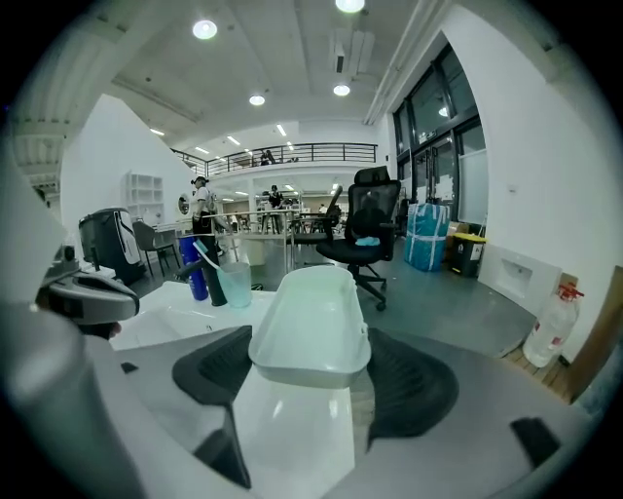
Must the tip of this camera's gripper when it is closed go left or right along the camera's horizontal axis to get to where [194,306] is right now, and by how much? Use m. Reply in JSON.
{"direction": "left", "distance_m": 0.305}

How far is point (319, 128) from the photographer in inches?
178.53

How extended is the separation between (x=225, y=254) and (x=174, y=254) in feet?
3.301

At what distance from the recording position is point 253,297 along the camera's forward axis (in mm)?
358

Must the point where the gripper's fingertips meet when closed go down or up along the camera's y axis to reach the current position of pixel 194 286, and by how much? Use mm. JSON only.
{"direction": "down", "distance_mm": 29}

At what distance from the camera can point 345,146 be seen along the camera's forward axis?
15.217 feet

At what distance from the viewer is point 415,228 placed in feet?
5.771

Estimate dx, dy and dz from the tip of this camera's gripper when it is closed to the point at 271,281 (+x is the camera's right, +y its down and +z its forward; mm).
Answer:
(-445, 237, 1476)

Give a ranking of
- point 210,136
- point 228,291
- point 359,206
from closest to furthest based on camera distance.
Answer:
point 228,291
point 359,206
point 210,136

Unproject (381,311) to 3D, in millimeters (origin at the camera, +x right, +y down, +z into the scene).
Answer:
(526, 429, 1021)

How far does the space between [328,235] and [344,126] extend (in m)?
5.706

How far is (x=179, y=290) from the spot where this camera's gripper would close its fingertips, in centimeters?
49.2

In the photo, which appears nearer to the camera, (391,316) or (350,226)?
(391,316)

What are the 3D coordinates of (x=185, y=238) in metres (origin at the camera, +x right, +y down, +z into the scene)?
(-0.311, -0.041, 0.296)

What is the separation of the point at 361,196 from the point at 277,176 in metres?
4.622

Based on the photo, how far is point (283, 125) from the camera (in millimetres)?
4543

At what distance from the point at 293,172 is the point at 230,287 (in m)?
5.410

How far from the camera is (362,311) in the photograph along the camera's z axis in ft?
3.389

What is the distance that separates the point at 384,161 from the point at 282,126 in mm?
4027

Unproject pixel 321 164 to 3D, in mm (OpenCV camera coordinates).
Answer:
(340, -3156, 4630)

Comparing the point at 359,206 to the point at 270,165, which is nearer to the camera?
the point at 359,206

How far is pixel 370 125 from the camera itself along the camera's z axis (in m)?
4.356

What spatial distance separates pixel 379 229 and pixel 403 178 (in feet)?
13.728

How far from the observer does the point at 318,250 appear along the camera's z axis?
1.145m

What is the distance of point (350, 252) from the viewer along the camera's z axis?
0.966 metres

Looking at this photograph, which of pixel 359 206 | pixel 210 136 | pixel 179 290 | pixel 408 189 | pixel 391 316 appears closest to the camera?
pixel 179 290

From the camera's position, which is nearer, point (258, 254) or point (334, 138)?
point (258, 254)
